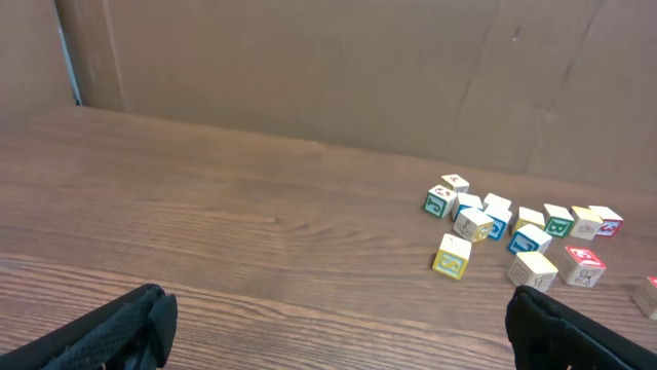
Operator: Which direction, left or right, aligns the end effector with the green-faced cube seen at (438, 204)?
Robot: right
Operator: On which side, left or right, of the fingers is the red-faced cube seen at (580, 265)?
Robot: right
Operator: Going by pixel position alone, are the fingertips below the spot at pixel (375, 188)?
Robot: yes
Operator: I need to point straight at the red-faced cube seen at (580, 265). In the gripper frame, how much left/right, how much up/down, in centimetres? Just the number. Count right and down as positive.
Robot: 26.6, 15.8
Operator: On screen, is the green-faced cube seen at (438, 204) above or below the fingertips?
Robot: above
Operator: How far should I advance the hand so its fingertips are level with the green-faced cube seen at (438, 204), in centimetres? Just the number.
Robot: 31.2
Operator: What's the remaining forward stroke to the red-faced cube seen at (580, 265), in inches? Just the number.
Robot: 8.1
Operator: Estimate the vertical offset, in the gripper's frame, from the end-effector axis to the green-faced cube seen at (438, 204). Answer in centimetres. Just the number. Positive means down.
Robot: 14.2
